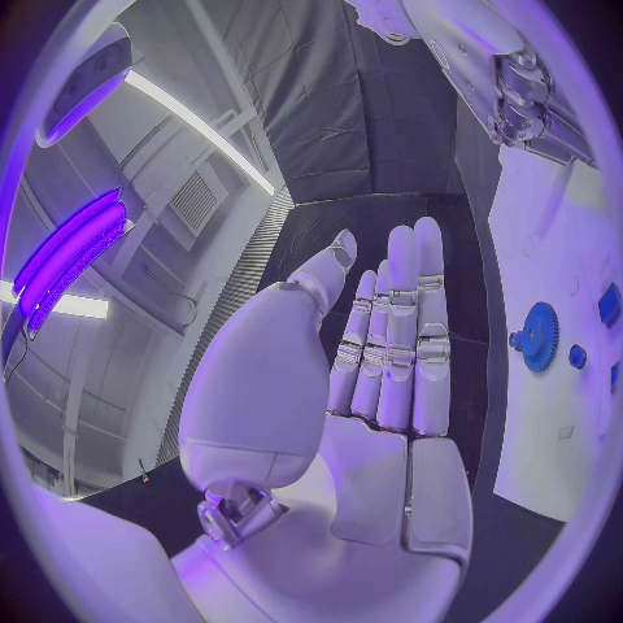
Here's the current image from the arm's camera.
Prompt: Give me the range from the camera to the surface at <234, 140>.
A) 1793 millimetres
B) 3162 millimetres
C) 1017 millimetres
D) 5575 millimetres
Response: A) 1793 millimetres

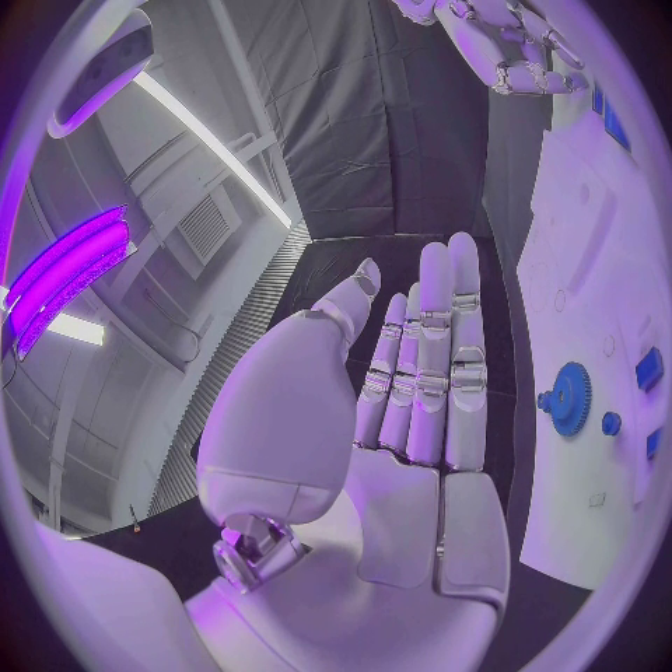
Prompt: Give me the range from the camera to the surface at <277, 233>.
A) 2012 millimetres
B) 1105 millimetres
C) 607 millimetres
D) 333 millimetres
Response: A) 2012 millimetres

